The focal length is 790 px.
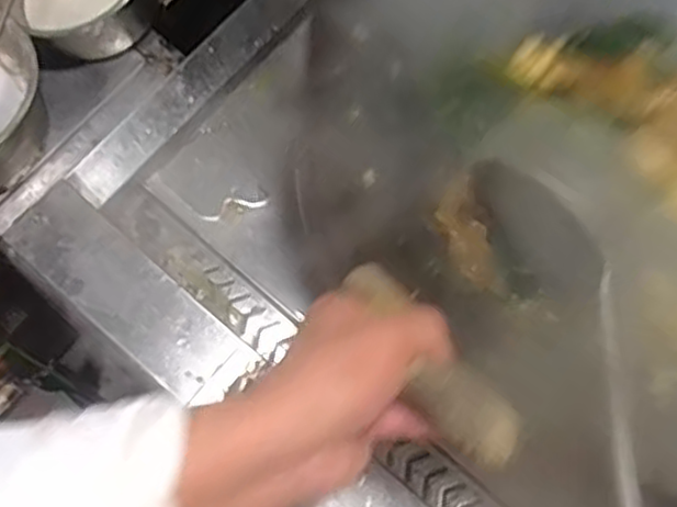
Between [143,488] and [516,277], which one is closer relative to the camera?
[143,488]

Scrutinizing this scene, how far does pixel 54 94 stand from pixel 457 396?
1.495ft

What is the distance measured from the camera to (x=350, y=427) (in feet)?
1.18

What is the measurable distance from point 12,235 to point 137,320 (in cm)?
12.9

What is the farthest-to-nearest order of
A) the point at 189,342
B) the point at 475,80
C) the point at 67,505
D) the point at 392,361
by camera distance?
the point at 189,342, the point at 475,80, the point at 392,361, the point at 67,505

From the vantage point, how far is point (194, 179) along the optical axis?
70.6 cm

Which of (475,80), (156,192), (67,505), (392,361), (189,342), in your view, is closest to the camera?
(67,505)

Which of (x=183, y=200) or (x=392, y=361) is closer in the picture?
(x=392, y=361)

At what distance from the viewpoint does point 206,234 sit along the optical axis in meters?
0.69

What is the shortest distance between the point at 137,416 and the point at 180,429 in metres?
0.02

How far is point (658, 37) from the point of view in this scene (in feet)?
1.63

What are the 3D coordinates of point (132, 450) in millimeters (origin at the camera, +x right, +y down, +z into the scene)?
(-88, 83, 328)

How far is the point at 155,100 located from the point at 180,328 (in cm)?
20.4

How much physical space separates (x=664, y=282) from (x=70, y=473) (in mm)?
429

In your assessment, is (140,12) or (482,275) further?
(140,12)

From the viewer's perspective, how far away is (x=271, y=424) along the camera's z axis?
0.34m

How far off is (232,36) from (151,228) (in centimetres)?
18.8

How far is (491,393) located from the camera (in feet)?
1.29

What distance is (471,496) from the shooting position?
2.201ft

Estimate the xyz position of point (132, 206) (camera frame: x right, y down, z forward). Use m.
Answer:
(-0.187, -0.042, 0.697)

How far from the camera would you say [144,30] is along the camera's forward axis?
695 mm

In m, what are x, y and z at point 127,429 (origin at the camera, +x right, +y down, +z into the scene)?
(-0.091, 0.076, 0.333)

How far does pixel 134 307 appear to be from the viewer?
2.062 ft
